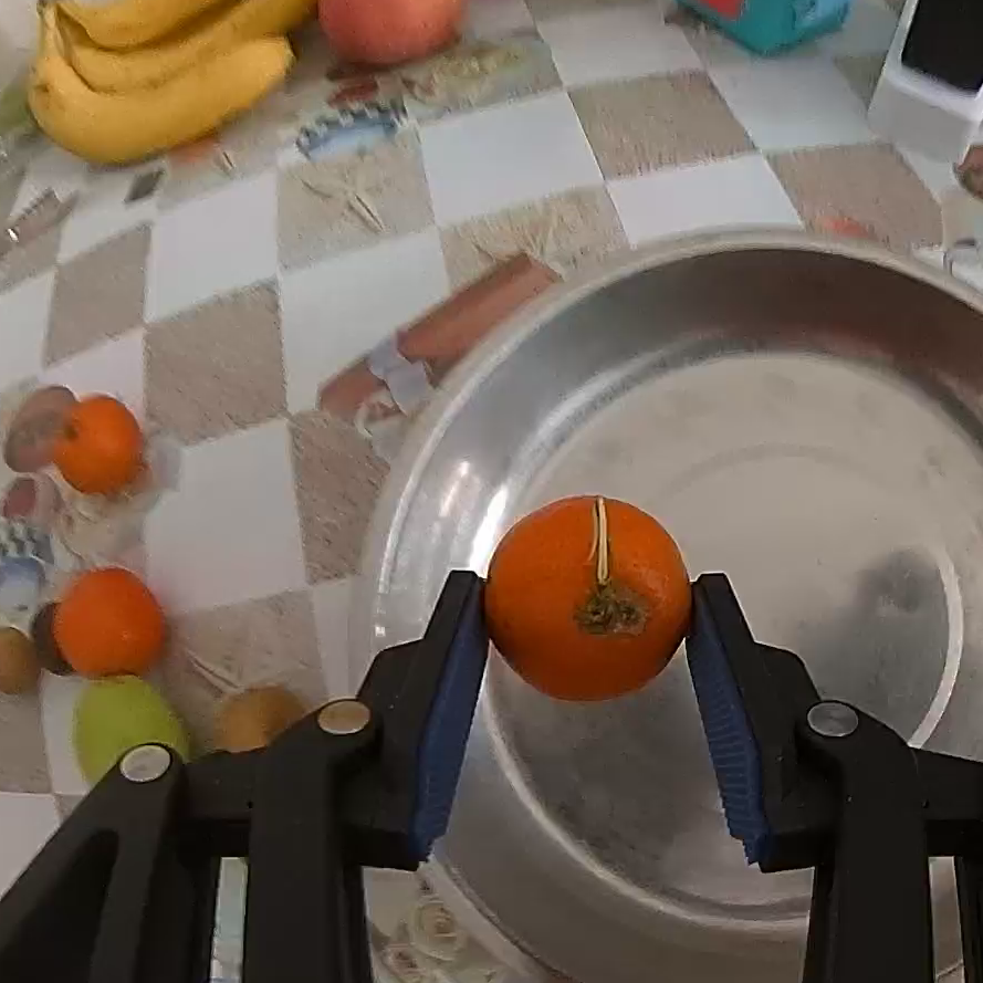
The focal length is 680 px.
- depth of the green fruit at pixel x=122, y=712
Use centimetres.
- I'd say 14.9 centimetres.
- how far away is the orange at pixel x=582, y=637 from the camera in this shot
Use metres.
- It's roughly 0.099 metres from the lens.
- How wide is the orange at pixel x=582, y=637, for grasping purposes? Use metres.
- About 0.033 metres.
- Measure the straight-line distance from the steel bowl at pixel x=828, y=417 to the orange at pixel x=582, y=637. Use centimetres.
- Around 13.9 centimetres.
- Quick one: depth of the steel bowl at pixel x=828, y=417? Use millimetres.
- Roughly 209 millimetres from the viewpoint.
